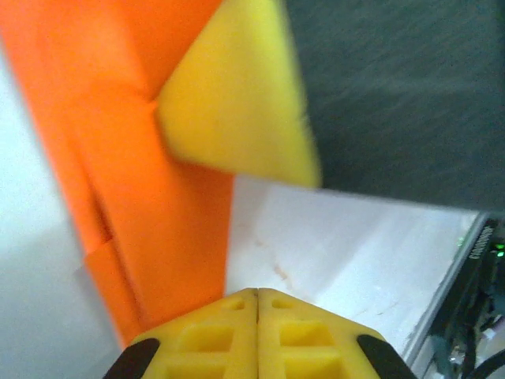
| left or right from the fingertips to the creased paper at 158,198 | left |
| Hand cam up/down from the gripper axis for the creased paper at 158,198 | up |
